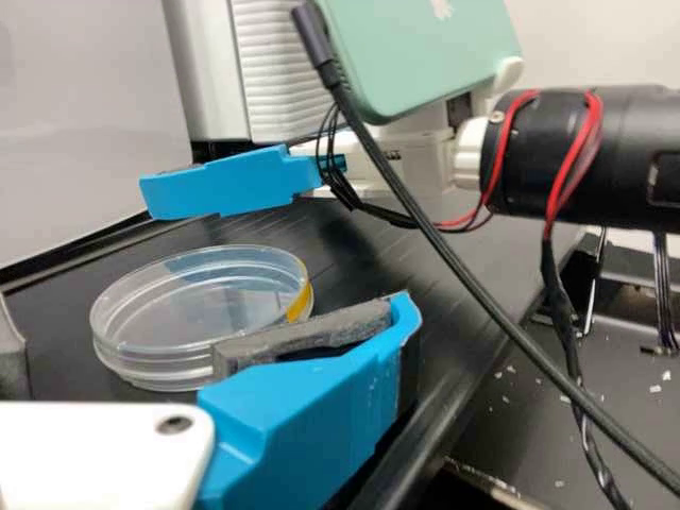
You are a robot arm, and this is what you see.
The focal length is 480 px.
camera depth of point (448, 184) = 227 millimeters
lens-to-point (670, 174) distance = 160 millimeters
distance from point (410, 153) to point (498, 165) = 46 millimeters
